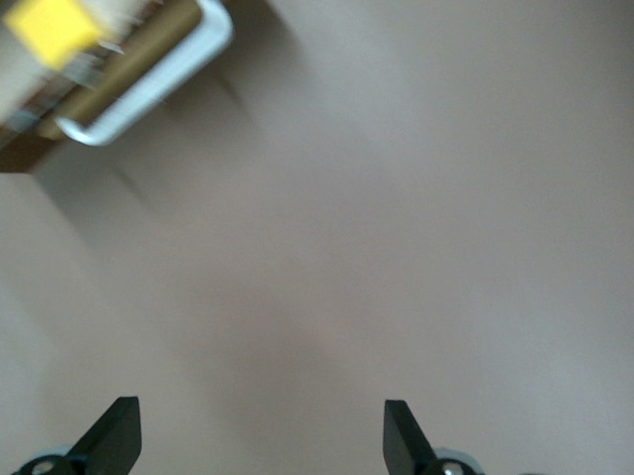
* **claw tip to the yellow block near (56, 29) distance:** 14.3 inches.
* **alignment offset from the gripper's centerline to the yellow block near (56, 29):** 7.3 inches left and 9.1 inches up.
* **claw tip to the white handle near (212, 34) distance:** 12.7 inches.
